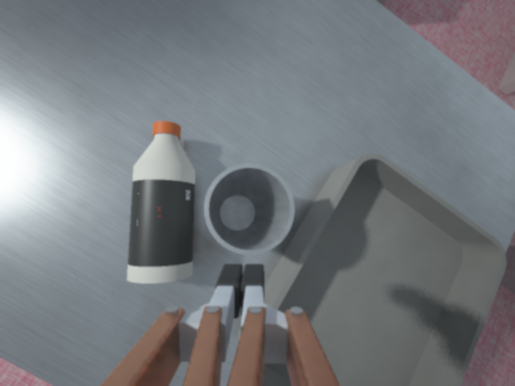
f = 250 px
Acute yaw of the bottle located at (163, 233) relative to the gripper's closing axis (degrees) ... 90
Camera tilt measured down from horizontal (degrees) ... 78
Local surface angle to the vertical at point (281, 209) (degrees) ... 2
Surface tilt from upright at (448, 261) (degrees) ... 90
